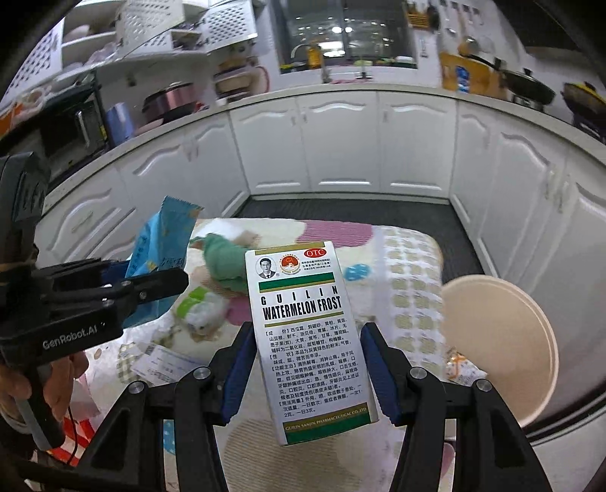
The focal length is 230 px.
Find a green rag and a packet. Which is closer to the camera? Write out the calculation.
Green rag: at (224, 258), depth: about 26.9 cm
Packet: at (316, 381), depth: about 9.4 cm
Comparison: 9.4 < 26.9
Closer to the camera: packet
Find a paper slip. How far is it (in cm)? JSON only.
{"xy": [158, 366], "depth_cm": 19.9}
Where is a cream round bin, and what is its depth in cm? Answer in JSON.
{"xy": [493, 321], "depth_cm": 33.4}
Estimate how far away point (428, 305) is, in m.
0.228
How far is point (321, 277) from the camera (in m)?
0.117
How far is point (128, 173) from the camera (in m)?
0.649
